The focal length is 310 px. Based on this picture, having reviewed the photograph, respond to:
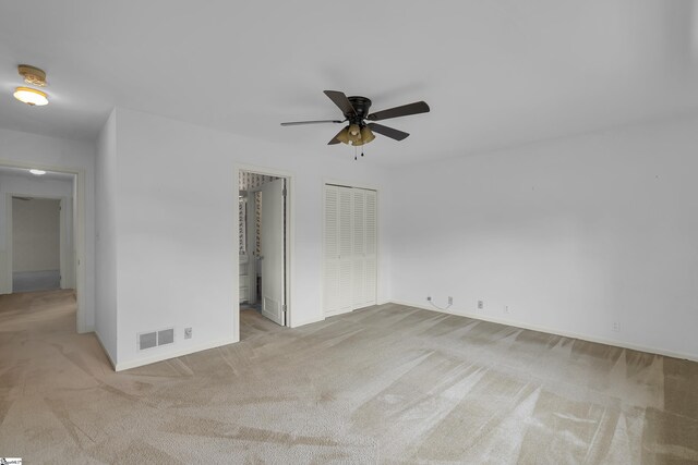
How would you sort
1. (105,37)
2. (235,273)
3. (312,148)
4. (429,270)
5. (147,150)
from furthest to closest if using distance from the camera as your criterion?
(429,270)
(312,148)
(235,273)
(147,150)
(105,37)

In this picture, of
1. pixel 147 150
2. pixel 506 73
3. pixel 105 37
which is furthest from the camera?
pixel 147 150

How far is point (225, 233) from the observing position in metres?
3.67

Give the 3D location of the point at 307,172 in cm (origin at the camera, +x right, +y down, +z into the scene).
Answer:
(-61, -87, 456)

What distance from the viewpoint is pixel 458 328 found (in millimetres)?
4371

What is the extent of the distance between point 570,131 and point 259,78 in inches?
143

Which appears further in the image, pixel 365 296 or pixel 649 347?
pixel 365 296

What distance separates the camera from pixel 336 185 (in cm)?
502

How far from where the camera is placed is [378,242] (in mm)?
5746

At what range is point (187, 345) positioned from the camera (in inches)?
134

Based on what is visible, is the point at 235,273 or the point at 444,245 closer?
the point at 235,273

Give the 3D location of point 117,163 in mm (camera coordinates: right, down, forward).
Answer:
(-2232, -662, 3010)

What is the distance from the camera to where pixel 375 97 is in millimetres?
2779

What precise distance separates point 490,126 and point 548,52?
1.51 m

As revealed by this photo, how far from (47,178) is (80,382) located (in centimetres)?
598

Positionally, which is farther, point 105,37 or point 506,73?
point 506,73

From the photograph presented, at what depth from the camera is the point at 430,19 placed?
1796 millimetres

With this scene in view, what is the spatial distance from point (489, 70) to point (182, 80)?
240cm

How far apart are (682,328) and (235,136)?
5380mm

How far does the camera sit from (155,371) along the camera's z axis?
2.96 metres

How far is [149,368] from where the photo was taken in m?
3.03

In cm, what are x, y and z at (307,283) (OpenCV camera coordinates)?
(-61, 75, 458)

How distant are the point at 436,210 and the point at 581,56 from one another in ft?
10.7
